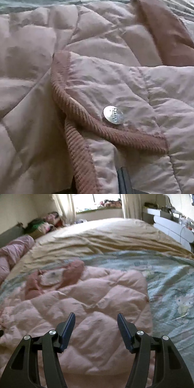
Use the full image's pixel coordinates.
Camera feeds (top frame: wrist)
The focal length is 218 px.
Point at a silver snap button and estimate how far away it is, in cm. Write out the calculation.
Position in the image: (112, 115)
Edges: (103, 110), (123, 120)
Size in pixels = sqrt((123 - 103)^2 + (120 - 110)^2) = 22 px
True size: about 1.4 cm
Depth = focal length * true size / size in pixels = 218 * 1.4 / 22 = 13.9 cm
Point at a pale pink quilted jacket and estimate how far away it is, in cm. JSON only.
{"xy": [1, 95], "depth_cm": 14.6}
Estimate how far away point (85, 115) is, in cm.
12.7
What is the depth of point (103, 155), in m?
0.117
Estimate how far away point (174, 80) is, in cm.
17.3
